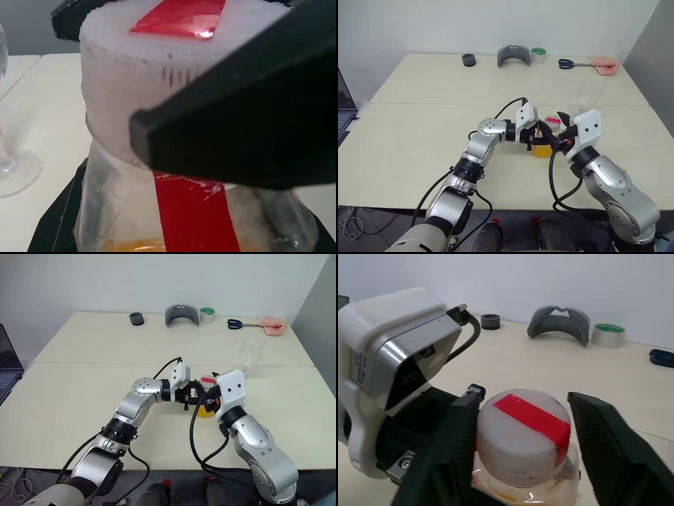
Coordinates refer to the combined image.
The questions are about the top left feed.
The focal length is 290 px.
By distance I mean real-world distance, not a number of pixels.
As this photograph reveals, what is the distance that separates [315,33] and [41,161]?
31.0cm

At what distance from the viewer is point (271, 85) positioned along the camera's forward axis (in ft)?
0.122

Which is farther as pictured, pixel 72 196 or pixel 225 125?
pixel 72 196

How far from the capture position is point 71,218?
0.201 ft

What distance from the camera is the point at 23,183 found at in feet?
0.886

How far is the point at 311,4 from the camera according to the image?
41mm

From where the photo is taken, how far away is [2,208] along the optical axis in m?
0.247

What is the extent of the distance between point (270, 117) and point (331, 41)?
11 millimetres

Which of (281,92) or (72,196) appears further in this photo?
(72,196)

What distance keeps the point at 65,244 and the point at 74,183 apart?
0.016m

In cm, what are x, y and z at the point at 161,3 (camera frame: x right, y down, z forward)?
(-0.2, -2.8, 6.7)

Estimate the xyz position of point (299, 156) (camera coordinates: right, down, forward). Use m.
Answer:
(0.018, 0.004, 0.042)

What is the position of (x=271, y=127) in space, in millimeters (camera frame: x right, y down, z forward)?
(13, 0, 40)

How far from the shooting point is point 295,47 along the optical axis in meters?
0.038

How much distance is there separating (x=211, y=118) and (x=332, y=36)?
0.018 metres

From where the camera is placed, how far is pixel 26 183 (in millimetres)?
270

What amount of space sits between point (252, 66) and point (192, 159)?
2.0 centimetres

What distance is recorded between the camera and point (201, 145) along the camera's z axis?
0.162 ft

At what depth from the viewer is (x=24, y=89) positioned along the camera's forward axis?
446 millimetres

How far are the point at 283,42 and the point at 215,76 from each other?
0.038 feet

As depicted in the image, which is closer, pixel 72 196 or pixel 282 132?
pixel 282 132
